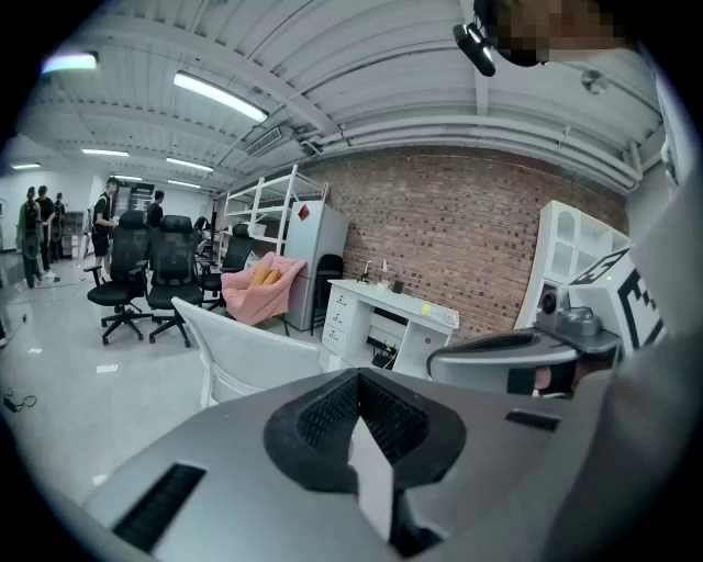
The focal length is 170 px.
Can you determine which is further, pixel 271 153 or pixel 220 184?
pixel 220 184

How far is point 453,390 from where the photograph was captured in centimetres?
6.8

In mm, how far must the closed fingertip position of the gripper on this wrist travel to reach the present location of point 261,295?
1521

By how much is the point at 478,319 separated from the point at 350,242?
1754 millimetres

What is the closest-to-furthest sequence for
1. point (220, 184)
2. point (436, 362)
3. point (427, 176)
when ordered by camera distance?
1. point (436, 362)
2. point (427, 176)
3. point (220, 184)

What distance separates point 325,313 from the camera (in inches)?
81.12

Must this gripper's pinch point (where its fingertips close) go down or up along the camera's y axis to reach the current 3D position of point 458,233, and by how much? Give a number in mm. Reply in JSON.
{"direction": "up", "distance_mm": 557}

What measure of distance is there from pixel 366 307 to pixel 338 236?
0.934 meters

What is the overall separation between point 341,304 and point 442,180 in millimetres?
1725

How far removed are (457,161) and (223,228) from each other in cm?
490.0

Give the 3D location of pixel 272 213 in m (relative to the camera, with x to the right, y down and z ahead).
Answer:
(-1.294, -1.109, 2.371)

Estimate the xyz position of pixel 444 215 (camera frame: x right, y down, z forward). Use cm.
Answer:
(94.3, -70.7, 154.2)

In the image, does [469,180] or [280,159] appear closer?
[469,180]

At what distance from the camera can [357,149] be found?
2.048 meters

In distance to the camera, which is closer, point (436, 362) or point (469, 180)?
point (436, 362)

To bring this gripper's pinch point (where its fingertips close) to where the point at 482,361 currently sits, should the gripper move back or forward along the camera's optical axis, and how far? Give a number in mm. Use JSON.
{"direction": "back", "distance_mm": 23}

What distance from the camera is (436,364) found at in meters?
0.110

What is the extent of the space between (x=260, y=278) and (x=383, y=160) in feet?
6.933

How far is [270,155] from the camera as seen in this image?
252.2 cm

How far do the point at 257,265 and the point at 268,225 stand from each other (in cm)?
172.3

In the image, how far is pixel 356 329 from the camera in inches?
66.33

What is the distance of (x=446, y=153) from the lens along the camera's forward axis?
1452 millimetres

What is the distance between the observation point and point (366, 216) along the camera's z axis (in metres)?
2.047

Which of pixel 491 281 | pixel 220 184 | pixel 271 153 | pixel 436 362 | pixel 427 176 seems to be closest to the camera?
pixel 436 362

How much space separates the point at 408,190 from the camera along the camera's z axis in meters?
1.736

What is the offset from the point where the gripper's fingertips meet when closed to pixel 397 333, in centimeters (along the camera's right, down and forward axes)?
(46.1, 49.9, 163.3)

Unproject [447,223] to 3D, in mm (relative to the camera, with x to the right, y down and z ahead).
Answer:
(966, -618, 1530)
